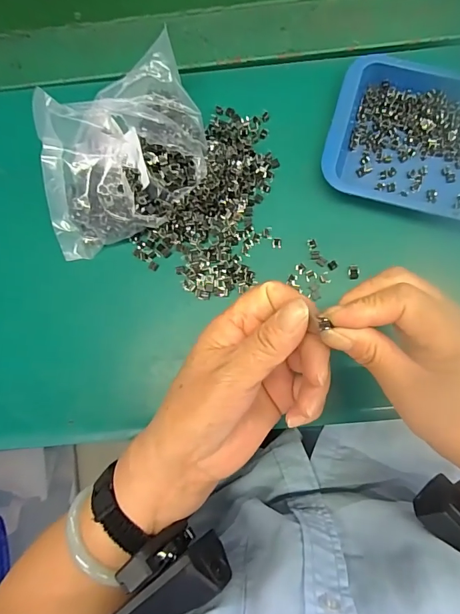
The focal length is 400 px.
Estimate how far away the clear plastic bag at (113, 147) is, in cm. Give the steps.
Endpoints: (43, 187), (200, 112)
True size ≈ 13.0 cm
Size in pixels = sqrt((200 - 43)^2 + (187 - 112)^2) = 174 px
Distance = focal length * true size / size in pixels = 400 * 13.0 / 174 = 29.9 cm
